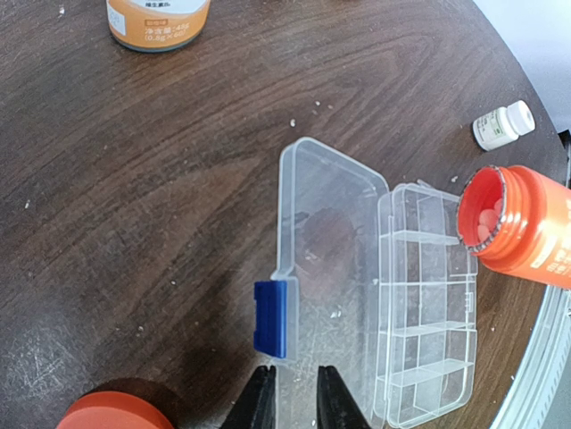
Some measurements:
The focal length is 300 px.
In this shot, which object is closer to the gripper's fingertips, the orange cap located at 117,409 or the blue latch located at 270,317?
(1) the orange cap (2) the blue latch
Answer:
2
In this photo, with respect to the small white bottle located at 504,125, does the orange cap located at 117,409 appear left or right?
(1) left (2) right
Answer:
1
With the small white bottle located at 504,125 as the fixed target, is the orange cap located at 117,409 moved down or up in the image?
(1) up (2) down
Answer:
1
After the gripper moves 26 cm in its pointing direction, are the fingertips beyond the point level with the small white bottle located at 504,125?
(1) Yes (2) No
Answer:
1
